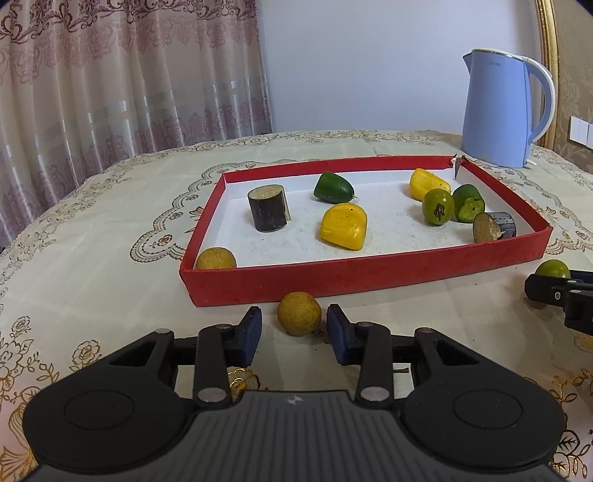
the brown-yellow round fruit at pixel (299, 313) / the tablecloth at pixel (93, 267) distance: 23.6 cm.
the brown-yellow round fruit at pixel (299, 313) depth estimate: 14.5 cm.
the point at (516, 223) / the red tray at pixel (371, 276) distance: 19.5 cm.
